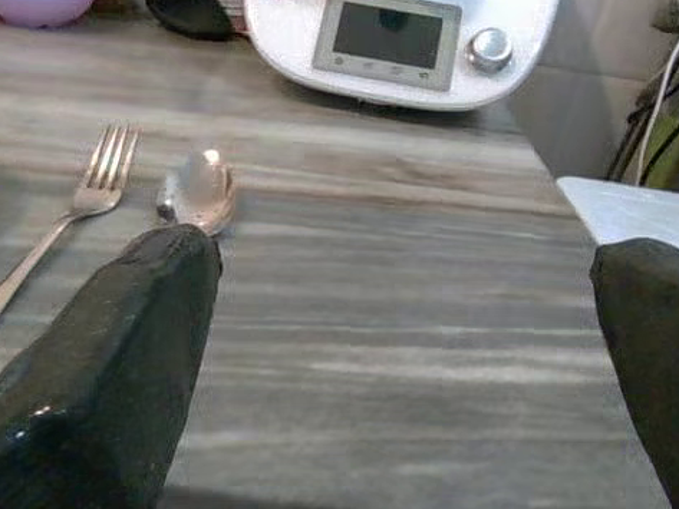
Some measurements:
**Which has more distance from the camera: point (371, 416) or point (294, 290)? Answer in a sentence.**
That's point (294, 290).

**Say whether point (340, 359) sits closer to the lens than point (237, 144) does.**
yep

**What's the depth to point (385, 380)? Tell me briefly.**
22.3 cm or so.

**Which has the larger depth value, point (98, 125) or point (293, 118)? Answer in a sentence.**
That would be point (293, 118).

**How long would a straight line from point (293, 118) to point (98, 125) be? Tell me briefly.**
Just about 15.0 cm.

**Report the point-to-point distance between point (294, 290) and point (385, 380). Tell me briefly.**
approx 6.4 cm

